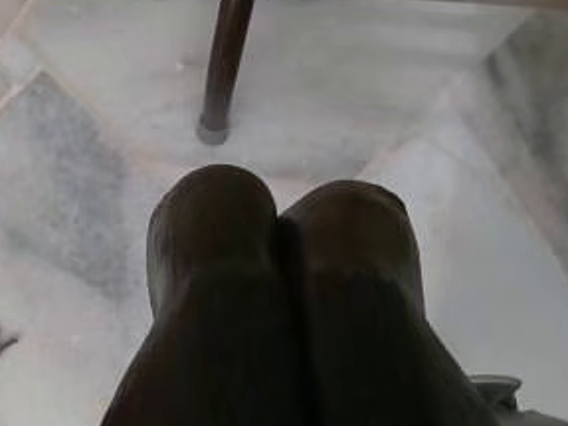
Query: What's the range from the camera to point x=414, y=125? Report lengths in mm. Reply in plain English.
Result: In camera coordinates, point x=414, y=125 has a depth of 654 millimetres.
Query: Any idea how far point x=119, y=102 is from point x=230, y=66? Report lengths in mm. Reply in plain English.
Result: The direct distance between point x=119, y=102 and point x=230, y=66 works out to 119 millimetres.
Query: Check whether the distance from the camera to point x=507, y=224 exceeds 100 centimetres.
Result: No
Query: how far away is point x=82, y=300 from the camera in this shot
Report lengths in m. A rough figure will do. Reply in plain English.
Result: Point x=82, y=300 sits 0.65 metres from the camera.
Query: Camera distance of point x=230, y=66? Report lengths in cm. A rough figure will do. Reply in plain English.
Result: The depth of point x=230, y=66 is 58 centimetres.
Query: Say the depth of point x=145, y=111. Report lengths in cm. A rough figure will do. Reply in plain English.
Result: Seen from the camera, point x=145, y=111 lies at a depth of 65 centimetres.
